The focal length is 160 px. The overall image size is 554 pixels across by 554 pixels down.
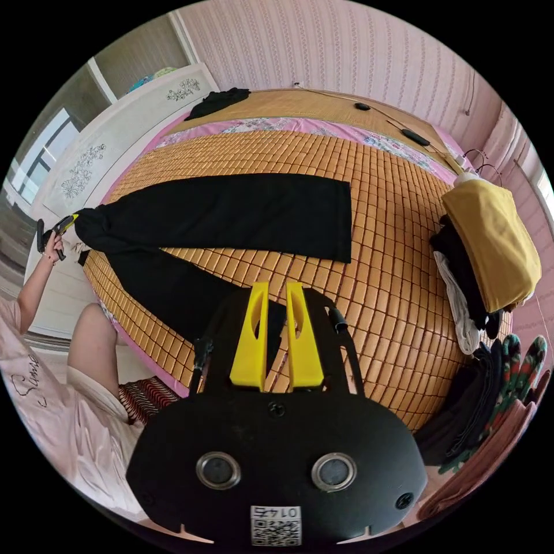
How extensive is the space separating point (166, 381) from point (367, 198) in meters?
0.667

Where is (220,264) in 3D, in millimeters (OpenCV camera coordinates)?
(-125, -39, 338)

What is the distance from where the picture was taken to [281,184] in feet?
1.254

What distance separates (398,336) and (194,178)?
2.386ft

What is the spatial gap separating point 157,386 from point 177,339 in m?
0.389

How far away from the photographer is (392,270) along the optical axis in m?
0.287

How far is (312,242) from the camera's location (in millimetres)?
322

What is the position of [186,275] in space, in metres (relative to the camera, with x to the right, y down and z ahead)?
(-0.212, -0.016, 0.340)

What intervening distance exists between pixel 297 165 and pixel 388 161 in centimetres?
33.0

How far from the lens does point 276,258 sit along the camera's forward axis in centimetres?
32.2

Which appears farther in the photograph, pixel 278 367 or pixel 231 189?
pixel 231 189

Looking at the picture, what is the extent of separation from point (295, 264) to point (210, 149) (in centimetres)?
64.9

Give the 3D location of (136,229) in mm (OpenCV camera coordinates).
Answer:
(-495, -185, 417)

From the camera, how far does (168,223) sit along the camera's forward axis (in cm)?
40.0

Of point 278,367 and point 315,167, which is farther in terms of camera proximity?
point 315,167

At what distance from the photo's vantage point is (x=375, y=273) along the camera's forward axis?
0.288 metres

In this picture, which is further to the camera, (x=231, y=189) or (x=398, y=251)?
(x=231, y=189)

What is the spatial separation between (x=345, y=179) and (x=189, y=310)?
512 mm

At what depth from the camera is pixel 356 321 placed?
267mm

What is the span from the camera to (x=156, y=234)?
1.293 ft

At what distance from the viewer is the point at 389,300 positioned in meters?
0.269
